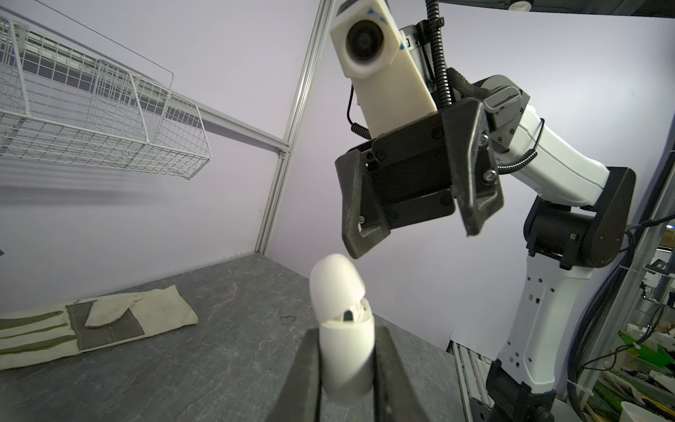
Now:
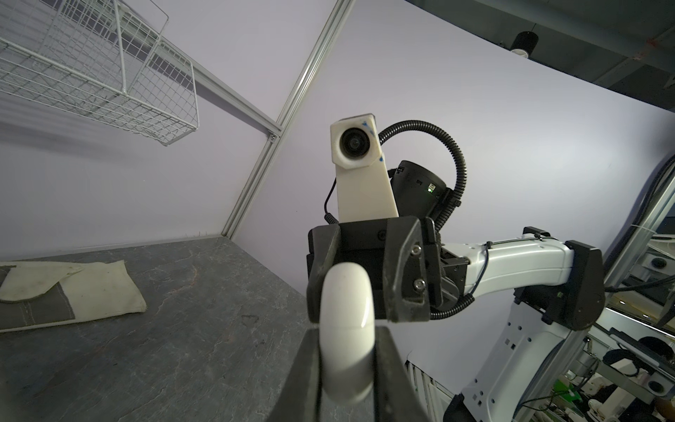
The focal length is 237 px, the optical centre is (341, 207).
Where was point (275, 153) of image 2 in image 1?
[288, 167]
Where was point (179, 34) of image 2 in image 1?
[184, 85]
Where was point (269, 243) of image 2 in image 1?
[297, 251]
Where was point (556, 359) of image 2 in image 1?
[613, 313]
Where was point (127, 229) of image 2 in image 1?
[174, 259]
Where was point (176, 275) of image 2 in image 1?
[219, 291]
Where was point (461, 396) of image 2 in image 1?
[498, 361]
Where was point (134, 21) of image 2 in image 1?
[148, 85]
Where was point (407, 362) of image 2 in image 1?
[450, 343]
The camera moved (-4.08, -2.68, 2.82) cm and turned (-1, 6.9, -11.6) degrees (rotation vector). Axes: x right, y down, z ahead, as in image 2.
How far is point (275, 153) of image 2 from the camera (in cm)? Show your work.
Same point in image 1: (288, 167)
Lens distortion: small
With the camera's turn undone = (288, 167) rotated by (1, -6.9, 11.6) degrees = (267, 148)
Parallax in x = 267 - 275 = -8 px, too small to triangulate
Estimated depth ≈ 84.2 cm
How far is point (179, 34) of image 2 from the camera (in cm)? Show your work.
Same point in image 1: (184, 85)
Lens distortion: small, but non-square pixels can throw off triangulation
Estimated depth ≈ 42.5 cm
